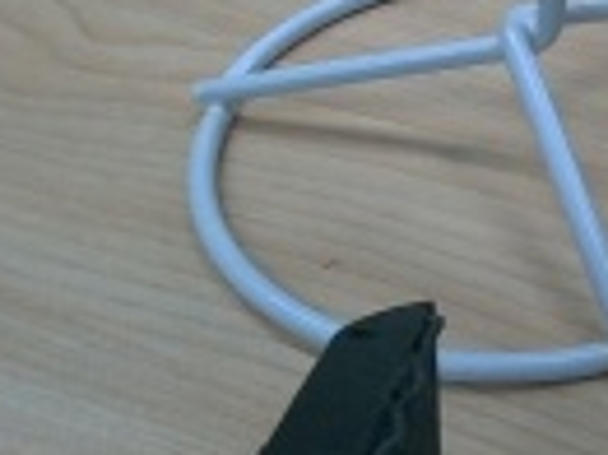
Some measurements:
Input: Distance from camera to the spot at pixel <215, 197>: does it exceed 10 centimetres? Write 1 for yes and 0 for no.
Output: 1
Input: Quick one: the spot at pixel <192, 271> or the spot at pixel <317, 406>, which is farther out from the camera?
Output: The spot at pixel <192, 271>
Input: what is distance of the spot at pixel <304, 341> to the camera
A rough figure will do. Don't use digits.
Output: Nineteen centimetres
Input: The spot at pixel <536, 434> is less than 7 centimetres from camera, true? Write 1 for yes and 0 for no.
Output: 0
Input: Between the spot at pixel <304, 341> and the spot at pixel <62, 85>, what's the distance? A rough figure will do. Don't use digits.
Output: Ten centimetres
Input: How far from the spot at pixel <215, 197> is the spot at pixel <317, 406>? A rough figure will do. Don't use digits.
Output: Fourteen centimetres
